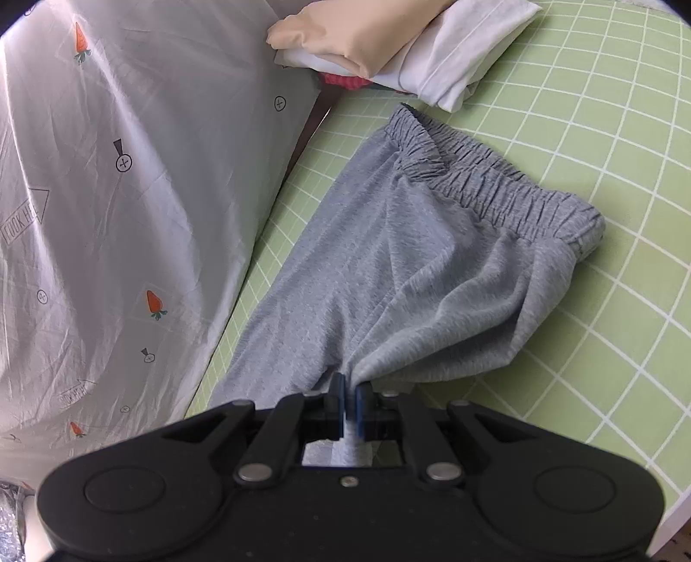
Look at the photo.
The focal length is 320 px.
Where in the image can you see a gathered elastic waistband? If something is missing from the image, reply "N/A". column 481, row 190
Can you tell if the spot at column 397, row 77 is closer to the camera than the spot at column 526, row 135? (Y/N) N
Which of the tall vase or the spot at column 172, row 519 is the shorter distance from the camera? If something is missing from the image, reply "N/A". N/A
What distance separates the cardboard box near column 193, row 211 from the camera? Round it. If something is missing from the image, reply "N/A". N/A
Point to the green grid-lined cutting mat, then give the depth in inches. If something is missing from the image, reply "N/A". column 562, row 130, 8 inches
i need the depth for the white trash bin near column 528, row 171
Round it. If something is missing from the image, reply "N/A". N/A
